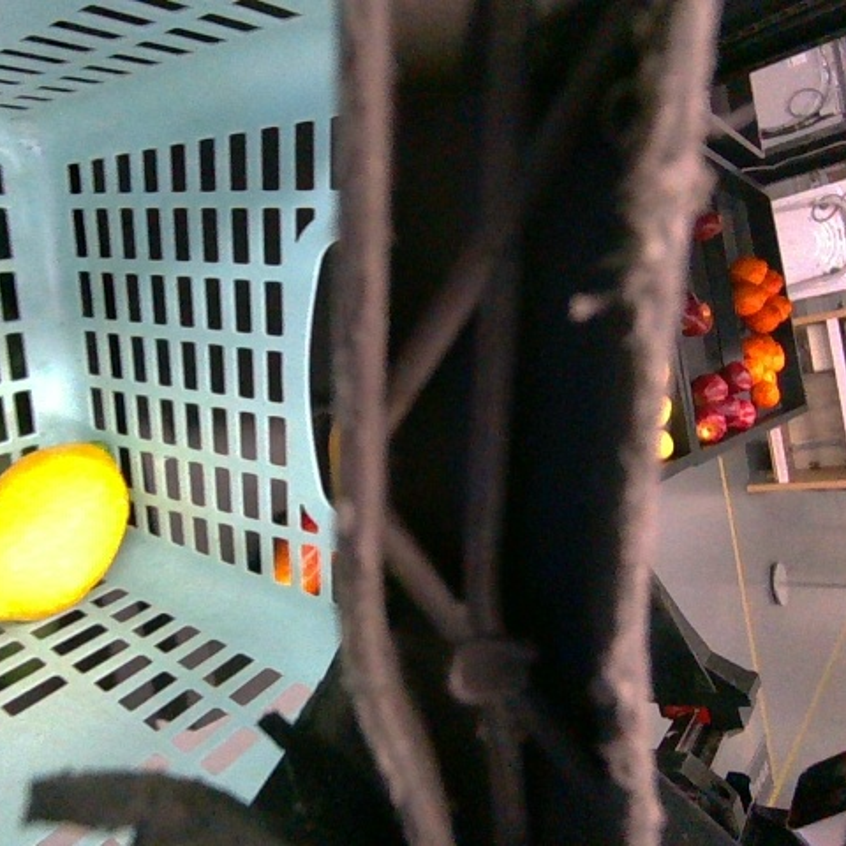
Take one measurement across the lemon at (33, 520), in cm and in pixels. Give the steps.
Actual size ≈ 6.4 cm
Endpoints: (8, 470), (75, 604)
Apparent size = √((75 - 8)² + (604 - 470)²) = 150 px
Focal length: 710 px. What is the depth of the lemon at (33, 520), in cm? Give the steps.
Distance from the camera = focal length · actual size / apparent size = 710 · 6.4 / 150 = 30.3 cm
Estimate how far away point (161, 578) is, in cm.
32.6
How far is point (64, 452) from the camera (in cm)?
30.9
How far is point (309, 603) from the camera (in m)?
0.298
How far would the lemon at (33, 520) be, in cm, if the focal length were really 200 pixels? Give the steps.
Distance from the camera = focal length · actual size / apparent size = 200 · 6.4 / 150 = 8.5 cm
